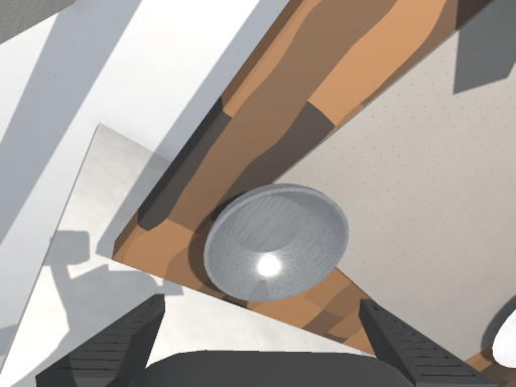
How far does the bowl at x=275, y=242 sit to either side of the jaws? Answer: Roughly 15 millimeters to the right.
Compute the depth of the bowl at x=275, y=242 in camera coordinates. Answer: I'd say 304 millimeters.
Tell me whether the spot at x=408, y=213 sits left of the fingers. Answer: no
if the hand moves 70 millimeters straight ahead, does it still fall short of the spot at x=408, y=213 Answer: yes
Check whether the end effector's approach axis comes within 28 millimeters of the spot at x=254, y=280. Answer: no
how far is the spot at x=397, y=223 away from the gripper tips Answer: Approximately 196 millimeters.
